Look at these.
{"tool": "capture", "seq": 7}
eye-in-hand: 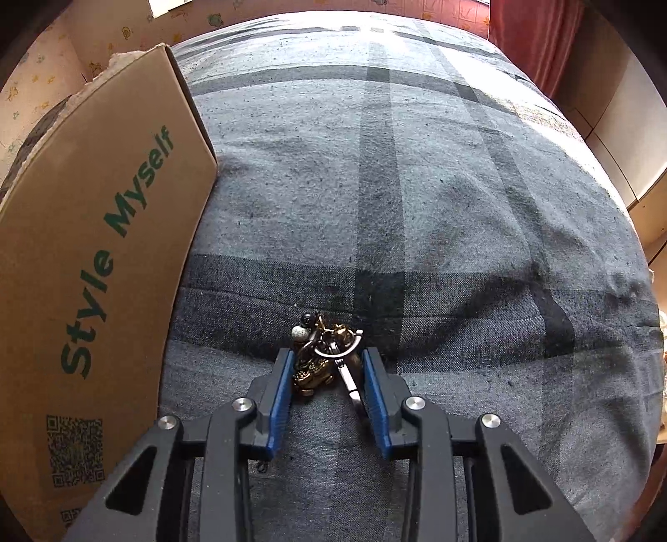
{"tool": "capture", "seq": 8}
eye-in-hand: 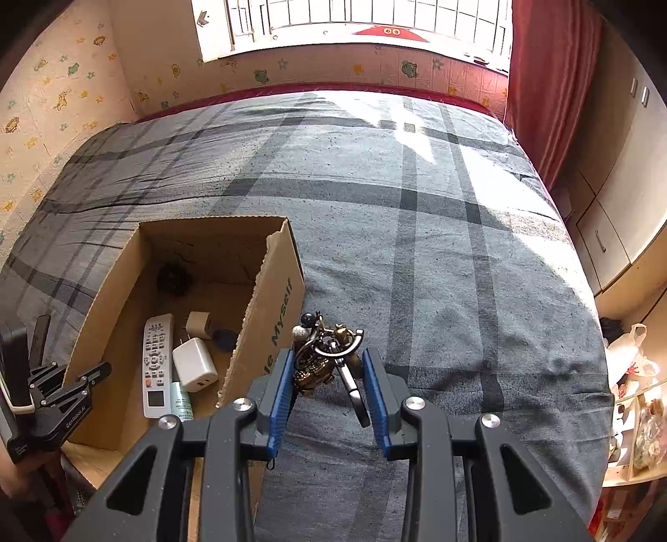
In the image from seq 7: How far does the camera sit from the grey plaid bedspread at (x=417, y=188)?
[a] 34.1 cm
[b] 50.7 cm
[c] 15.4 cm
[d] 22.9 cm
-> c
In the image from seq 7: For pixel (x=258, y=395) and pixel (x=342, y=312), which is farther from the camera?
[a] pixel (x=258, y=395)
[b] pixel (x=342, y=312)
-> b
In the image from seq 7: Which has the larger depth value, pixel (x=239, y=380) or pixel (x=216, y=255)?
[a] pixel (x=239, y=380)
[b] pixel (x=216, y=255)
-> b
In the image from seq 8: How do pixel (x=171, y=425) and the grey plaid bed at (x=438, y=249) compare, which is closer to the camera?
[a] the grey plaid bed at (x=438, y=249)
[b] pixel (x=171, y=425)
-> b
